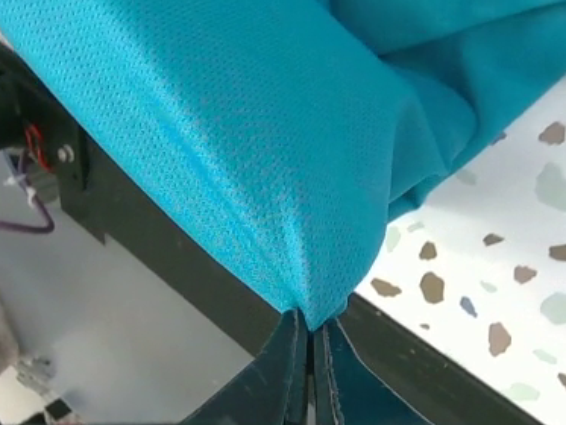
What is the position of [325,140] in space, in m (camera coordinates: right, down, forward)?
(0.011, -0.018, 0.148)

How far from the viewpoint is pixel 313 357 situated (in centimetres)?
10.9

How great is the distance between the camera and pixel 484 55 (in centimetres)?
22.2

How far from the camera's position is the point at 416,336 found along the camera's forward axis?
32.1cm

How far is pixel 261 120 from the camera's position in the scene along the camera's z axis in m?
0.146

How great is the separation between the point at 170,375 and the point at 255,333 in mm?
172

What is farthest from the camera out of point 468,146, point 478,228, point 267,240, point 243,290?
point 243,290

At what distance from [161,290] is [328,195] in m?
0.378

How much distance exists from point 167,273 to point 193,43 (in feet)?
1.117

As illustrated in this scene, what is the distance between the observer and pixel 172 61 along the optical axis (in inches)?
5.90

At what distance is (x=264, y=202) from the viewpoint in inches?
5.38

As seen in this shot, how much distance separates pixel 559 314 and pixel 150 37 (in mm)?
205

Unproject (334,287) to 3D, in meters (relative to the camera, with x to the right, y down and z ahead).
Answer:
(0.012, 0.017, 0.133)

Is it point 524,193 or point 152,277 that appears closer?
point 524,193

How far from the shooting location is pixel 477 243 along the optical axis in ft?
0.886

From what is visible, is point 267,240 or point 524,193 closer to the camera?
point 267,240

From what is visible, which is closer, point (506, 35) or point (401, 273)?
point (506, 35)

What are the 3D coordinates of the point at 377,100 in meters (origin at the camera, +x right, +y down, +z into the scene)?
(0.026, -0.030, 0.165)

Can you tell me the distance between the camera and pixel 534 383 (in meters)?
0.277

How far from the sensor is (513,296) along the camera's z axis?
0.267 metres

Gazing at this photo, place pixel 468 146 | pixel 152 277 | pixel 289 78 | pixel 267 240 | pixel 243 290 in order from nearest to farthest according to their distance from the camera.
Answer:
pixel 267 240 → pixel 289 78 → pixel 468 146 → pixel 243 290 → pixel 152 277

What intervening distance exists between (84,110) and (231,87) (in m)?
0.045
